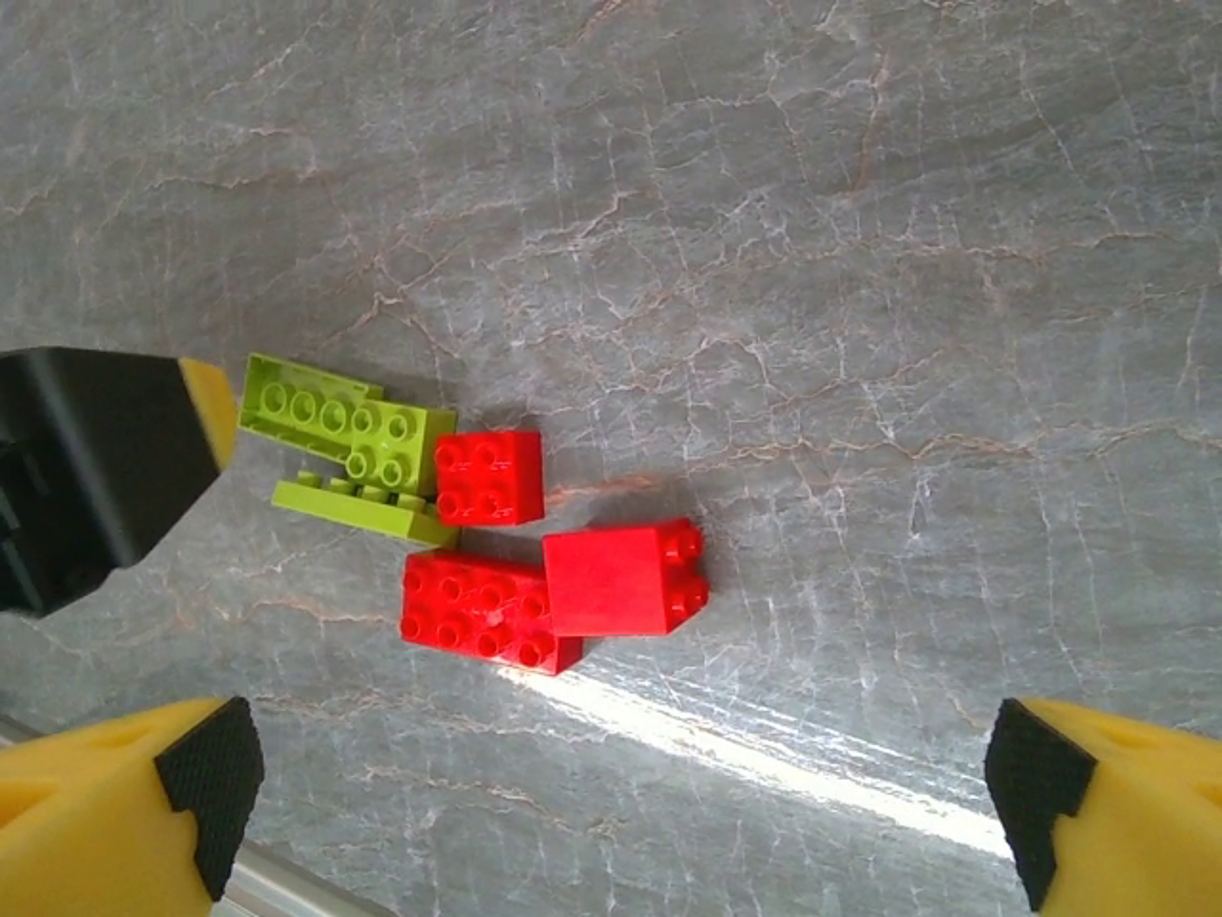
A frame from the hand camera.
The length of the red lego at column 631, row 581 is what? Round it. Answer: 5 cm
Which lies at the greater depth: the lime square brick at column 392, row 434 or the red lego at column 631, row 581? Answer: the lime square brick
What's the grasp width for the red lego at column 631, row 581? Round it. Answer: 3 cm
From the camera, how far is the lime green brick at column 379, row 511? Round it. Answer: 26 cm
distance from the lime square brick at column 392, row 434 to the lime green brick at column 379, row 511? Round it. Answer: 3 cm
